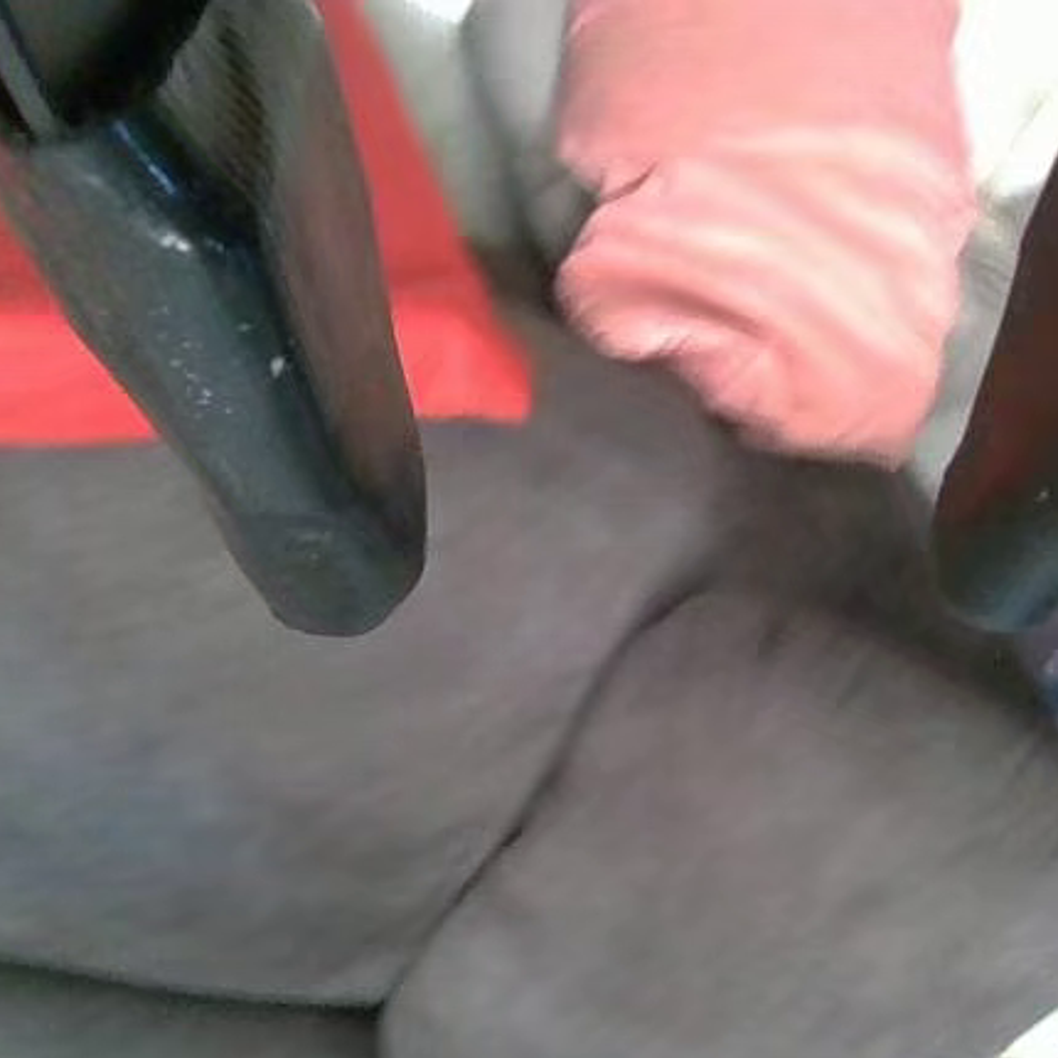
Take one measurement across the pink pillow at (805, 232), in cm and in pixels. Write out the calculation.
Actual span ≈ 23.8 cm
Edge pixels: (584, 232), (968, 232)
Apparent span = 968 - 584 = 384 px
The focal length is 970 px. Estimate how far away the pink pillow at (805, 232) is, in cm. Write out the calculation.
Distance from the camera = focal length × actual span / apparent span = 970 × 23.8 / 384 = 60.1 cm
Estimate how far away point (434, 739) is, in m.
0.513
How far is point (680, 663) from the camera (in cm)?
44.1
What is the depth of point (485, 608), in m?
0.474
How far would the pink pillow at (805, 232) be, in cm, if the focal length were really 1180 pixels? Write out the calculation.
Distance from the camera = focal length × actual span / apparent span = 1180 × 23.8 / 384 = 73.1 cm
